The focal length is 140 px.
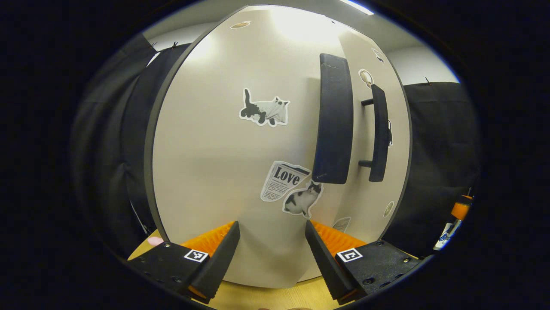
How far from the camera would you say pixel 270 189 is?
14.9 centimetres

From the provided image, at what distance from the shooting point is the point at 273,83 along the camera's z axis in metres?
0.14

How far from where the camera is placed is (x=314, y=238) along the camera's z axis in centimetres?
10.3

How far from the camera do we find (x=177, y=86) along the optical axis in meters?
0.12

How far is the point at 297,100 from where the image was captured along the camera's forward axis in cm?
14.4

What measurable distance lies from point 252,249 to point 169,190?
0.14 metres

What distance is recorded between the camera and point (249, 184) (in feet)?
0.47

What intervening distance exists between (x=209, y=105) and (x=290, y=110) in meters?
0.09

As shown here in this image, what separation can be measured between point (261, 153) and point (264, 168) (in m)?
0.02

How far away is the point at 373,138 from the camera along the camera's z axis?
170 mm

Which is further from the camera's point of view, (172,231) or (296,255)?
(296,255)

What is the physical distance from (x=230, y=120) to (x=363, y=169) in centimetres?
18.9

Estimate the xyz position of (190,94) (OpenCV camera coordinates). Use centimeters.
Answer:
(-9.6, -8.2, 12.2)

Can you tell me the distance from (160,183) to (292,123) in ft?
0.59

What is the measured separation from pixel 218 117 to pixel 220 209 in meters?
0.12

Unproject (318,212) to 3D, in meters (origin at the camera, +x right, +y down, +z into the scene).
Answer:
(0.057, 0.082, 0.160)

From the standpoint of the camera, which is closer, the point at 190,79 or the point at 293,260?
the point at 190,79

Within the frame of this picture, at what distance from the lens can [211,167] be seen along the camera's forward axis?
5.31 inches

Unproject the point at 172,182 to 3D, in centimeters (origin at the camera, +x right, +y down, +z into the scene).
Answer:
(-11.9, 3.3, 12.7)

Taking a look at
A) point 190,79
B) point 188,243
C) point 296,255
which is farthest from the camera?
point 296,255

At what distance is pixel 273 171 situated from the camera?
14.8 centimetres

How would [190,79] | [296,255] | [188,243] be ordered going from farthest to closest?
[296,255] > [190,79] > [188,243]

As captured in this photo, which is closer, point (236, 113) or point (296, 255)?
point (236, 113)
